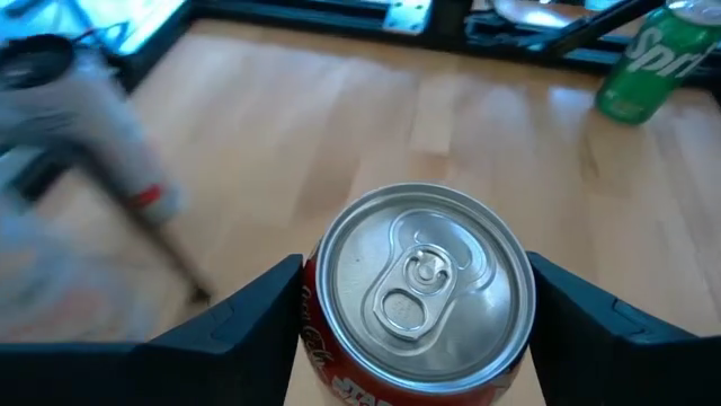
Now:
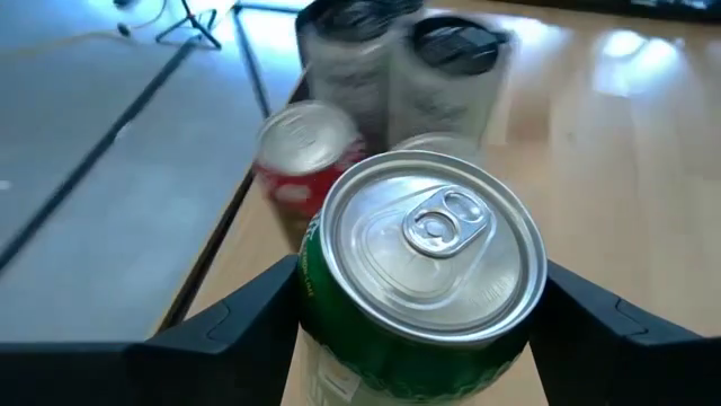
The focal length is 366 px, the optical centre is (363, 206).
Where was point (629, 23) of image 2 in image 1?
[472, 64]
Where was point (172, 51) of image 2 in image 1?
hidden
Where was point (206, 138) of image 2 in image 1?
hidden
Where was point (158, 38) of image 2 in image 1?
hidden
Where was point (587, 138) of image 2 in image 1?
hidden
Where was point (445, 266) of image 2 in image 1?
moved
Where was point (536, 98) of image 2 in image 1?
[345, 158]
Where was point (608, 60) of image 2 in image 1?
[441, 108]
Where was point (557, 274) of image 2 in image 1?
on the gripper
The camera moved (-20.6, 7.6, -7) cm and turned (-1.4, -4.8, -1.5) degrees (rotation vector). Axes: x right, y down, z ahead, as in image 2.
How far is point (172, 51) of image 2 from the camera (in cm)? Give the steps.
Same point in image 1: hidden, so can't triangulate
Depth by eye ≈ 196.7 cm
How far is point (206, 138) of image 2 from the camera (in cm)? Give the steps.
Same point in image 1: hidden, so can't triangulate
Depth by eye ≈ 158.8 cm
